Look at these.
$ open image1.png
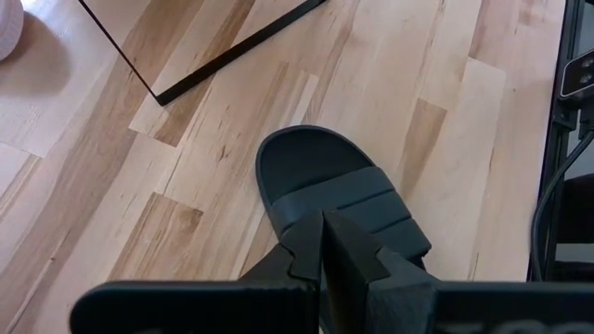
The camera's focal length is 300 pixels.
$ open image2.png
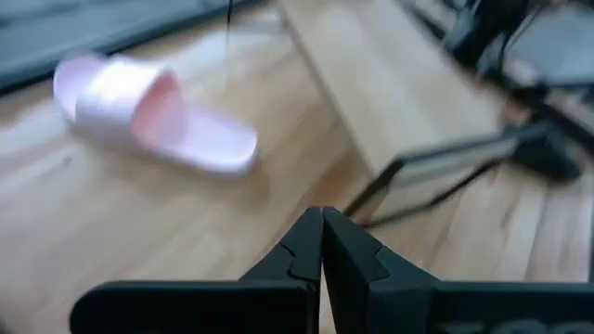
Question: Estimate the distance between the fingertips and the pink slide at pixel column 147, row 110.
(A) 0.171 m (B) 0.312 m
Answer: B

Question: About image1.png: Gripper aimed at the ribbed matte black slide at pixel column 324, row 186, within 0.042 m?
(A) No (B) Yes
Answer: B

